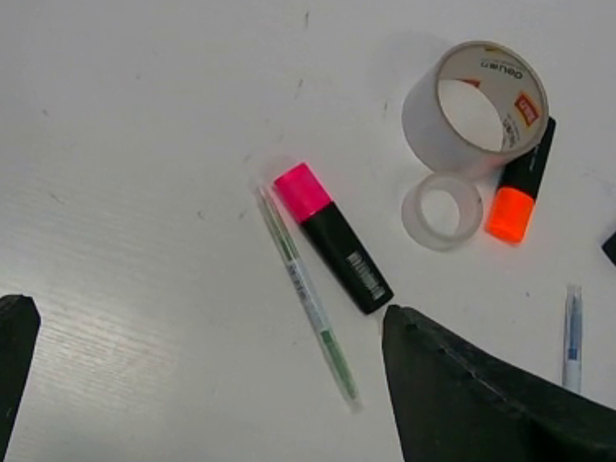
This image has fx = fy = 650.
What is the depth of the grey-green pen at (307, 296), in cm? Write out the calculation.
Actual size ≈ 14.8 cm
Opposite edges: (259, 188), (355, 403)
Size in the image = √((355 − 259)² + (403 − 188)²) = 235 px
Distance from the camera = focal length × actual size / size in the image = 650 × 14.8 / 235 = 40.9 cm
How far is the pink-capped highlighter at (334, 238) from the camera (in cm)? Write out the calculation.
Actual size ≈ 2.5 cm
Opposite edges: (318, 250), (350, 227)
Size in the image = √((350 − 318)² + (250 − 227)²) = 39 px
Distance from the camera = focal length × actual size / size in the image = 650 × 2.5 / 39 = 41.7 cm
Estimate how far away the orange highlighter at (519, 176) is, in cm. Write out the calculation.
Actual size ≈ 2.7 cm
Opposite edges: (503, 171), (540, 183)
Size in the image = √((540 − 503)² + (183 − 171)²) = 39 px
Distance from the camera = focal length × actual size / size in the image = 650 × 2.7 / 39 = 45.0 cm
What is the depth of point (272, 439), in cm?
38.0
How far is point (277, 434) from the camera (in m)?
0.38
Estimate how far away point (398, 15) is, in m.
0.47
